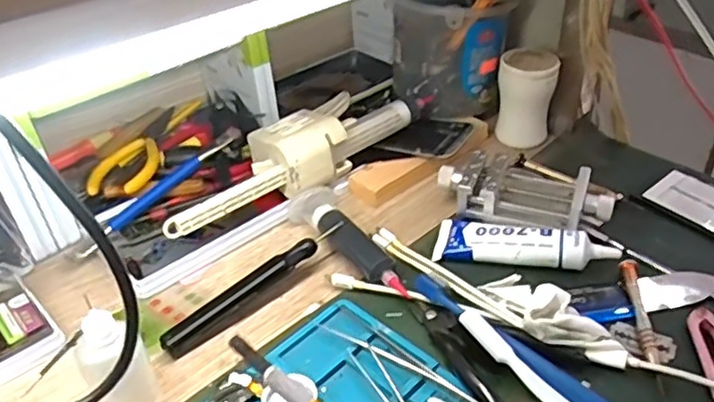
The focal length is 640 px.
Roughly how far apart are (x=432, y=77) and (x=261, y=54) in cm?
16.3

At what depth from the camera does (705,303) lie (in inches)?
17.09

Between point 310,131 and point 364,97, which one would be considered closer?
point 310,131

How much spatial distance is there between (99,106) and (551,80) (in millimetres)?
417

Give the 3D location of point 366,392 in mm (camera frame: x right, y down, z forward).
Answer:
(6, 121, 401)

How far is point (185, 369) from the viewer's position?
1.410ft

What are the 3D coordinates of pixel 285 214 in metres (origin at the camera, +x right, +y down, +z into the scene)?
(-0.059, 0.011, 0.537)

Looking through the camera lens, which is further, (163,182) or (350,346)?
(163,182)

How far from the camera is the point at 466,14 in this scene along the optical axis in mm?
557

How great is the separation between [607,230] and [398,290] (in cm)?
18.4

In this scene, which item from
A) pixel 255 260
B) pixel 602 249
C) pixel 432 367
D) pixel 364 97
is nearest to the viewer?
pixel 432 367

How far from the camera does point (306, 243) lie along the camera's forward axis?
47.6 centimetres

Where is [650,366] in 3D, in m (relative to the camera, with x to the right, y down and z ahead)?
(0.186, 0.105, 0.389)

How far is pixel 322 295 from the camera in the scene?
467 millimetres

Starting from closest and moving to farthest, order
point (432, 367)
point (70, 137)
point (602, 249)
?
point (432, 367) < point (602, 249) < point (70, 137)

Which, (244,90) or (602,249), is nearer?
(602,249)

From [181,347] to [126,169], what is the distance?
7.59 inches

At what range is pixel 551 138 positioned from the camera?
63.5 centimetres

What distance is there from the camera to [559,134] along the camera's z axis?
63.0 centimetres

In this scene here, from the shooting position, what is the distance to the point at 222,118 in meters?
0.598

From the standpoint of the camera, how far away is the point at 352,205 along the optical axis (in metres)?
0.560

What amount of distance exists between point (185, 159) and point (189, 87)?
105 mm

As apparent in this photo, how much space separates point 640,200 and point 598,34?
0.146 metres
